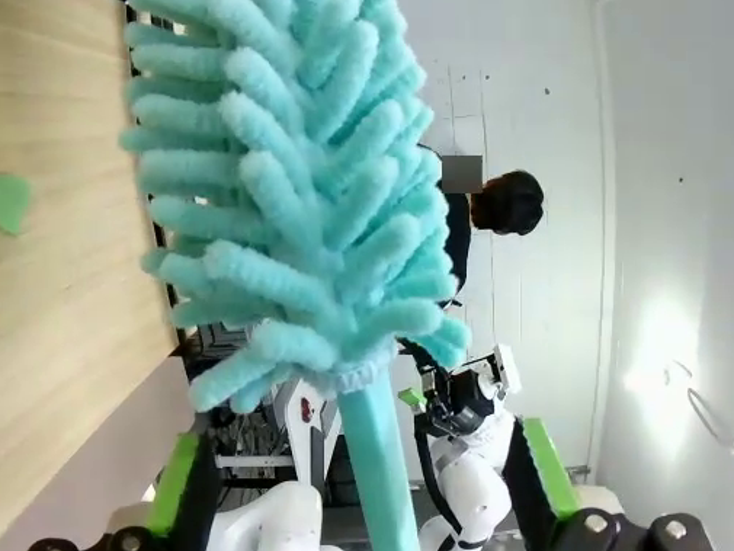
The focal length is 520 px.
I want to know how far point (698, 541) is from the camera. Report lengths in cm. 7.6 centimeters
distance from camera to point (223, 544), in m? 0.837 meters
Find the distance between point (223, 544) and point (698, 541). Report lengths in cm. 93.4 centimeters
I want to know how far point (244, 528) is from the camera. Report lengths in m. 0.862 meters
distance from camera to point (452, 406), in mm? 767 millimeters
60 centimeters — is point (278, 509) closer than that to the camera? no
